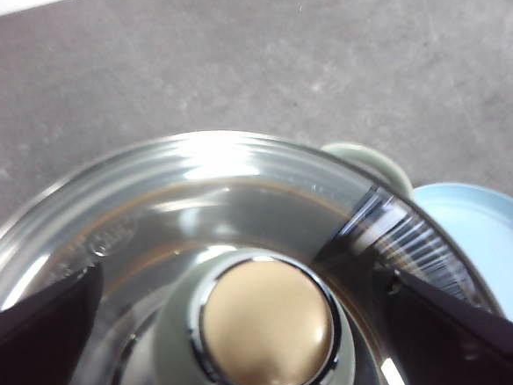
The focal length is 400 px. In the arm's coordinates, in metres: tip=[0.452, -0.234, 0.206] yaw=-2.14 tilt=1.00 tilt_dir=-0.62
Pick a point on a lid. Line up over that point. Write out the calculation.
Lid: at (172, 203)
Going straight down, the gripper lands at: (238, 273)
Error right in the picture ≈ -0.031 m
Error up in the picture ≈ 0.065 m
Picture right, in the arm's axes = (cos(yaw), sin(yaw)) = (cos(-2.14), sin(-2.14)) = (-0.539, -0.842)
Picture up, in the arm's axes = (-sin(yaw), cos(yaw)) = (0.842, -0.539)
Move = error right × picture right + error up × picture up = -0.031 × (-0.539, -0.842) + 0.065 × (0.842, -0.539) = (0.071, -0.009) m
Goal = tip + move = (0.452, -0.234) + (0.071, -0.009) = (0.523, -0.243) m
Distance to move = √(0.071² + (-0.009)²) = 0.072 m
Lined up to begin with (within 0.02 m)? 0.072 ≥ 0.02, so no
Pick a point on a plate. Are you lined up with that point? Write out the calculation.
Plate: at (474, 214)
Going straight down, the gripper lands at: (238, 273)
Error right in the picture ≈ 0.234 m
Error up in the picture ≈ 0.147 m
Picture right, in the arm's axes = (cos(yaw), sin(yaw)) = (cos(-2.14), sin(-2.14)) = (-0.539, -0.842)
Picture up, in the arm's axes = (-sin(yaw), cos(yaw)) = (0.842, -0.539)
Move = error right × picture right + error up × picture up = 0.234 × (-0.539, -0.842) + 0.147 × (0.842, -0.539) = (-0.002, -0.276) m
Goal = tip + move = (0.452, -0.234) + (-0.002, -0.276) = (0.450, -0.510) m
Distance to move = √((-0.002)² + (-0.276)²) = 0.276 m
Lined up (within 0.02 m)? 0.276 ≥ 0.02, so no
